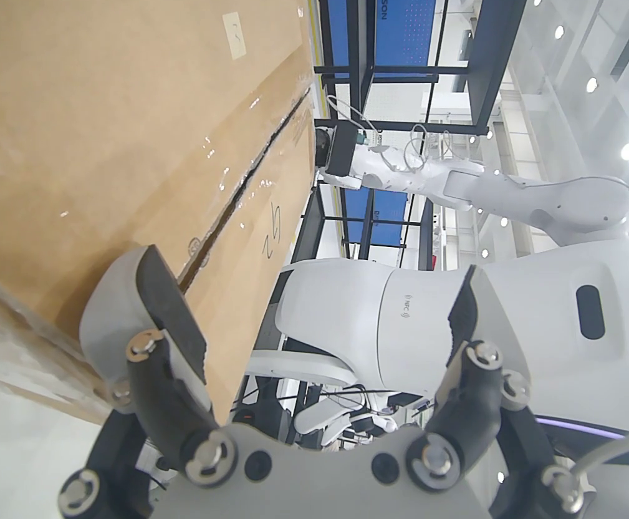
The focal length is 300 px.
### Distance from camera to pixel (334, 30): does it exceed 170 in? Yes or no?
No

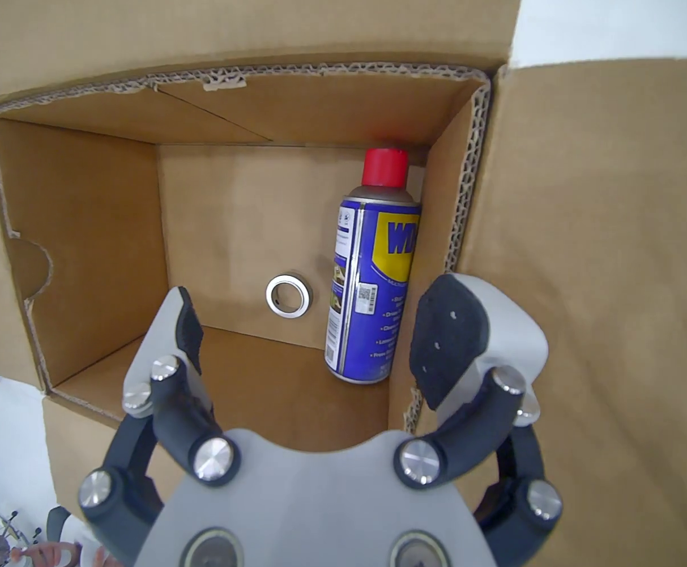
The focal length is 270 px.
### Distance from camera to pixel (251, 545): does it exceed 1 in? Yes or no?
Yes

